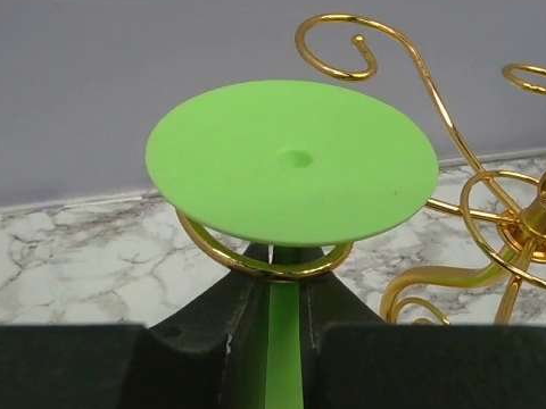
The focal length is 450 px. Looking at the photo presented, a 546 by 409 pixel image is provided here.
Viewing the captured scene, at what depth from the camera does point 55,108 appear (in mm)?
442

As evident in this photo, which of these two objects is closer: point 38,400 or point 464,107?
point 38,400

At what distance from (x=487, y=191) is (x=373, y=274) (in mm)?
266

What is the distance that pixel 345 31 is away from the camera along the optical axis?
459mm

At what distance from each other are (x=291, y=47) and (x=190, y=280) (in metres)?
0.267

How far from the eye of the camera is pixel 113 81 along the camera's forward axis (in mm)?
436

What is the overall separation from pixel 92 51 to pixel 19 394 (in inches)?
16.83

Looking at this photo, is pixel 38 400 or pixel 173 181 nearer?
pixel 38 400

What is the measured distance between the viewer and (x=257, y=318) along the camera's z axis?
0.084 meters

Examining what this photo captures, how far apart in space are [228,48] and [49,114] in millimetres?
184

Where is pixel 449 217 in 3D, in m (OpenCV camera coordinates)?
(0.247, 0.018, 0.604)

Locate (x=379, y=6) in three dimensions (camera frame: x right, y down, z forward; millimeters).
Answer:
(110, -205, 446)

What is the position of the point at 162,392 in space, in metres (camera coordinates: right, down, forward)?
(-0.010, 0.016, 0.040)

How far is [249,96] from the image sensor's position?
134 millimetres

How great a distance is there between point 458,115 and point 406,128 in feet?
1.871

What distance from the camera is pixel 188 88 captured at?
0.467 meters

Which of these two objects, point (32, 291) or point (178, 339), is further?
point (32, 291)

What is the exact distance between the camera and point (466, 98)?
1.980 ft

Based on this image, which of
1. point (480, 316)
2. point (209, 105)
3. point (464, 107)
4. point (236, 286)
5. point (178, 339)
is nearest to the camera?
point (178, 339)

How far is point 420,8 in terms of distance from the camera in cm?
46.2

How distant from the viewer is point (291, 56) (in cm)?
46.7

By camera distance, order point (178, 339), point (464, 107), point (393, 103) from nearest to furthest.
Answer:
1. point (178, 339)
2. point (393, 103)
3. point (464, 107)

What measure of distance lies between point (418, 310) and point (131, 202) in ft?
1.169
